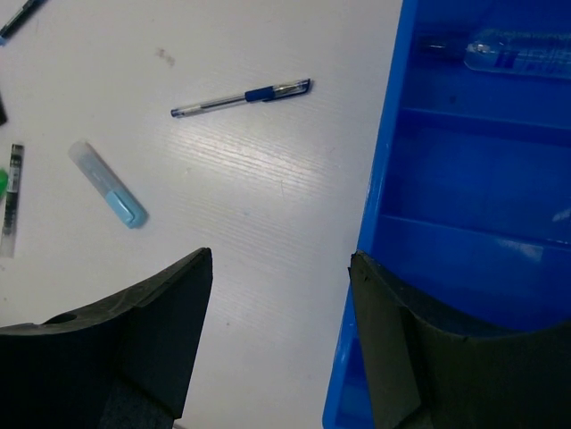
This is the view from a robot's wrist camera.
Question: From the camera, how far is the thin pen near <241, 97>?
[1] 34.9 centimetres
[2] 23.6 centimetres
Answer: 1

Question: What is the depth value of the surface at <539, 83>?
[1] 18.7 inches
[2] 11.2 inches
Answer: 2

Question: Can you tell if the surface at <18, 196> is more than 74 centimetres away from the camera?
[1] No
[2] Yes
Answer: 1

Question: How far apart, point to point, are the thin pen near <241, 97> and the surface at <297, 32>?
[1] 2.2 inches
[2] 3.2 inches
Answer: 2

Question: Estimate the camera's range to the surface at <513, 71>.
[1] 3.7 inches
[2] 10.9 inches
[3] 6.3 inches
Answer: 2

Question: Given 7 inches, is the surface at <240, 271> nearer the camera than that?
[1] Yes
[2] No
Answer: 2

